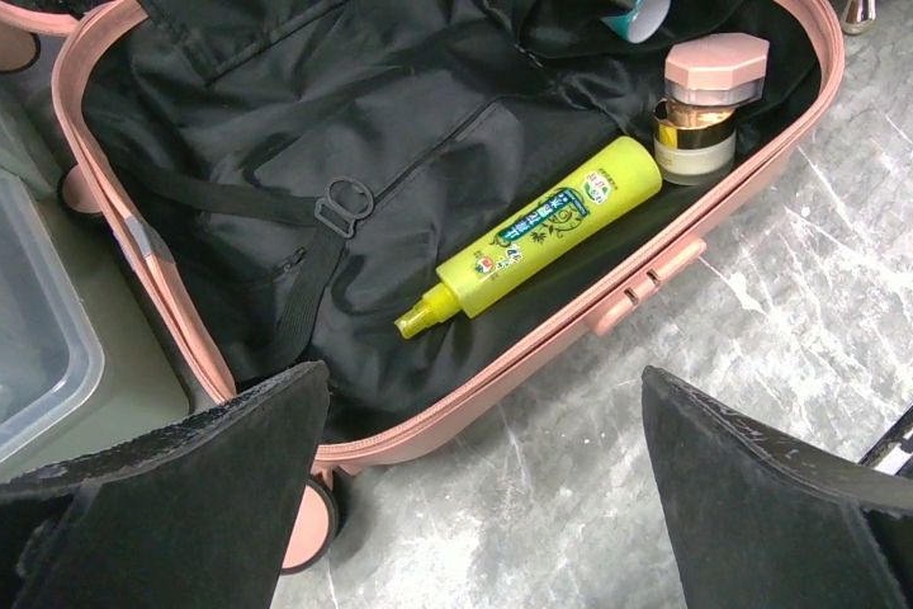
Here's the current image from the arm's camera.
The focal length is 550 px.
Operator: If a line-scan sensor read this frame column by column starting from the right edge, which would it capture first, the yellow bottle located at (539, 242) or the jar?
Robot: The jar
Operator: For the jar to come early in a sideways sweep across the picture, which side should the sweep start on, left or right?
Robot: Right
